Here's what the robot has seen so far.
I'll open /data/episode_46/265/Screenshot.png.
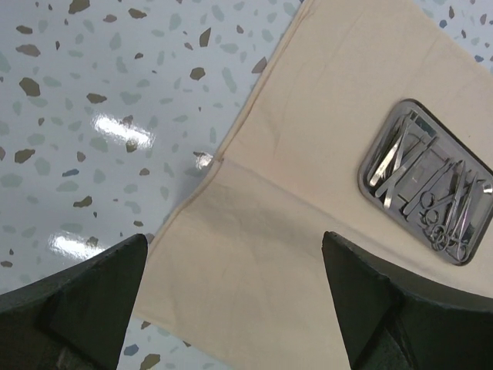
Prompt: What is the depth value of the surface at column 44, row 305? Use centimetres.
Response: 7.3 cm

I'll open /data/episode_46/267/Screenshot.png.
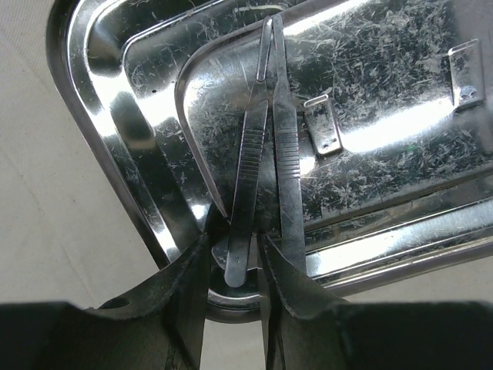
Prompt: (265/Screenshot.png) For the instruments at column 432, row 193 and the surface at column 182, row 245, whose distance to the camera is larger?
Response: The instruments at column 432, row 193

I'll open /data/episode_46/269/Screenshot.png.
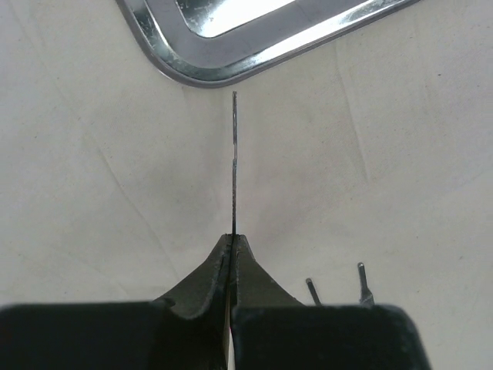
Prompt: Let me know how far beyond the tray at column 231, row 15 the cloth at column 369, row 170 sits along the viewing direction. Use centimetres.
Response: 3.5 cm

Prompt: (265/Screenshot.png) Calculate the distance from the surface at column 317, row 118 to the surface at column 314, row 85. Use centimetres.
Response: 4.4 cm

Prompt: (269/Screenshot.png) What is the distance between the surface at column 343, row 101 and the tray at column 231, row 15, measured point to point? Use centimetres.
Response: 7.0 cm

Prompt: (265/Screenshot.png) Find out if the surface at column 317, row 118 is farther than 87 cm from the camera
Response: No

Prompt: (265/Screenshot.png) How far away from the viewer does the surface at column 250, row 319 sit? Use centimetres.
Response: 36.9 cm

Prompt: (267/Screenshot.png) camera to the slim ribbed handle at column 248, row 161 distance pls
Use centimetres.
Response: 13.2 cm

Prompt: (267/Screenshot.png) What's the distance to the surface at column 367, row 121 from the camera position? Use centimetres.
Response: 12.5 cm

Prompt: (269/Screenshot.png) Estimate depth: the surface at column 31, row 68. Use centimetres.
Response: 14.4 cm

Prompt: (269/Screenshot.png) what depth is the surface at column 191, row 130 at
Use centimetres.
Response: 15.9 cm

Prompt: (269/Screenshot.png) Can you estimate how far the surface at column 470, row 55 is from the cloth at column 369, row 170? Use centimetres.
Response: 7.5 cm

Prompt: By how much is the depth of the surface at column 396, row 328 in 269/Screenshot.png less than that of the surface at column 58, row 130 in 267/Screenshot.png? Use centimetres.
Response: 9.9 cm

